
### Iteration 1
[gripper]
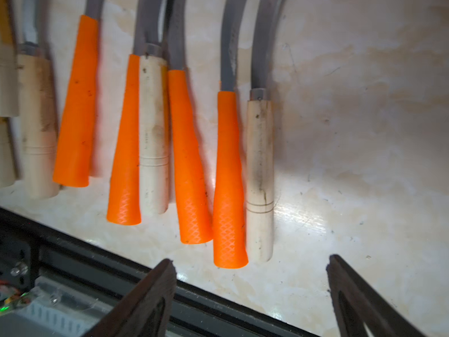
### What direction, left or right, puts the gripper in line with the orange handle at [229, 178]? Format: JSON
{"answer": "left"}

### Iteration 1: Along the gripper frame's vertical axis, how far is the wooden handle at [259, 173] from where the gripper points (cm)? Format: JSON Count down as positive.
{"down_cm": -0.9}

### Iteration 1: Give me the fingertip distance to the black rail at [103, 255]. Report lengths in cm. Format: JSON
{"answer_cm": 21.6}


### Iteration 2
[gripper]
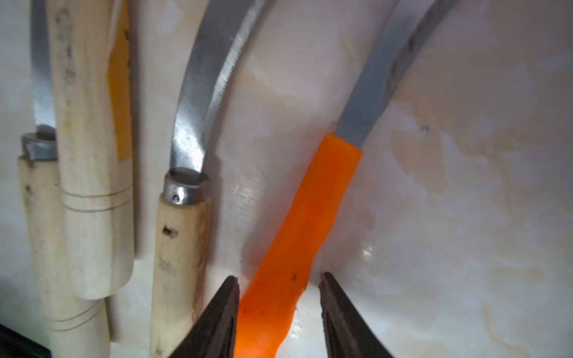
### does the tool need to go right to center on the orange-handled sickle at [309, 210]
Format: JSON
{"answer": true}


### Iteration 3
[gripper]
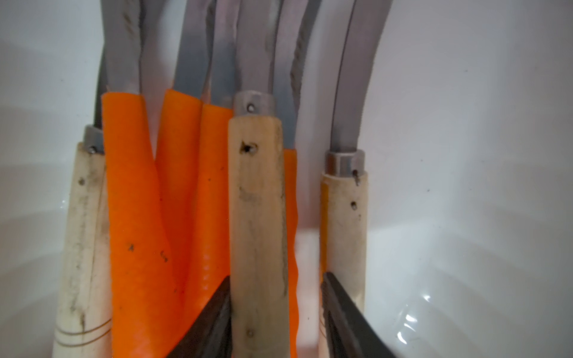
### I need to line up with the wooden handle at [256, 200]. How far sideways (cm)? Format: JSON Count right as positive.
{"right_cm": -0.8}

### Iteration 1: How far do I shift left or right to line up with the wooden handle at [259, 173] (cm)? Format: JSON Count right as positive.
{"right_cm": 0.5}

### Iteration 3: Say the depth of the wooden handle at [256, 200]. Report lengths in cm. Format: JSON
{"answer_cm": 6.7}

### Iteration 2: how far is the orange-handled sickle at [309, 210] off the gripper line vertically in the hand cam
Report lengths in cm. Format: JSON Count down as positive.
{"down_cm": -4.1}

